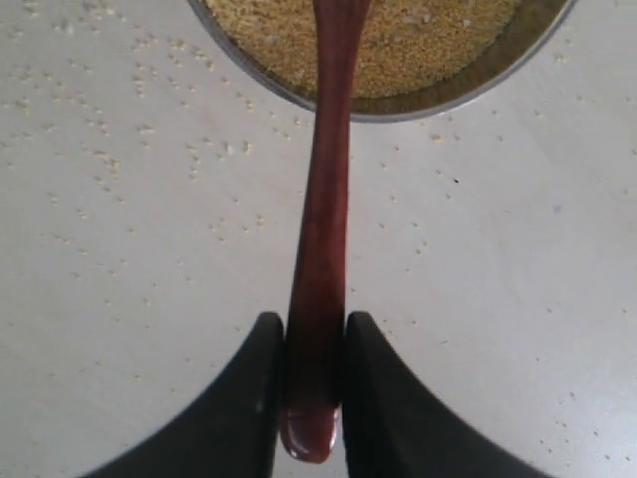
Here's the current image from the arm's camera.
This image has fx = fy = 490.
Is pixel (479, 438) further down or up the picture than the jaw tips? Down.
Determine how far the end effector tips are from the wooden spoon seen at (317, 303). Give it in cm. 1.9 centimeters.
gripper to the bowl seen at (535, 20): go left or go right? Right.
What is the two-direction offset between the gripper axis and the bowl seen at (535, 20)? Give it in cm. Right: 7.6 centimeters and up: 7.6 centimeters.
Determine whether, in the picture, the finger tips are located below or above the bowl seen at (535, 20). Below.
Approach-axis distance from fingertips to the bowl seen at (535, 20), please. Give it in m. 0.078 meters.
